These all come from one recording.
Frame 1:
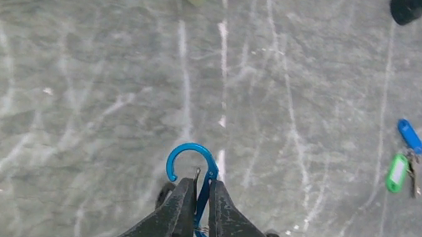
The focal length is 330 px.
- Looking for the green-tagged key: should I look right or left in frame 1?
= right
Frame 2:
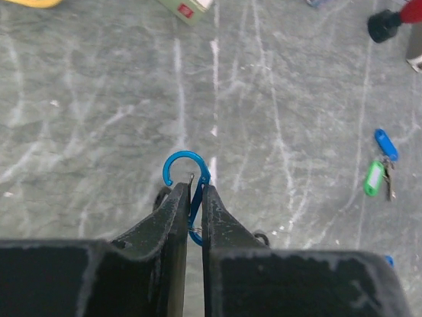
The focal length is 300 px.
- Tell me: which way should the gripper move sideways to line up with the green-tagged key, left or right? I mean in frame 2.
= right
